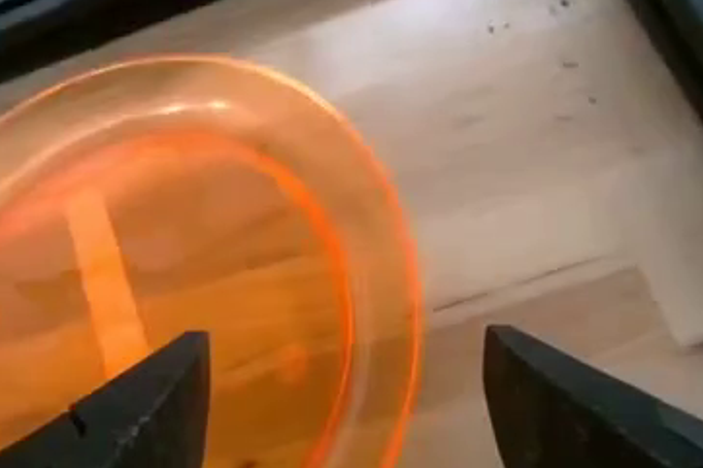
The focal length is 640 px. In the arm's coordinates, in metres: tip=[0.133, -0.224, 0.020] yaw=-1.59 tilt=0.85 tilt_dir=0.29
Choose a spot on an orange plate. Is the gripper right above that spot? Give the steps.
Orange plate: at (167, 204)
Spot straight below the gripper: (387, 396)
Error right in the image ≈ -0.056 m
Error up in the image ≈ 0.055 m
Image right, in the arm's axes = (cos(yaw), sin(yaw)) = (cos(-1.59), sin(-1.59)) = (-0.019, -1.000)
Image up, in the arm's axes = (-sin(yaw), cos(yaw)) = (1.000, -0.019)
Move = error right * image right + error up * image up = -0.056 * (-0.019, -1.000) + 0.055 * (1.000, -0.019) = (0.056, 0.055) m
Target = tip + move = (0.133, -0.224) + (0.056, 0.055) = (0.189, -0.169) m
Length of the move = sqrt(0.056^2 + 0.055^2) = 0.078 m
Lined up (within 0.02 m)? 0.078 >= 0.02, so no
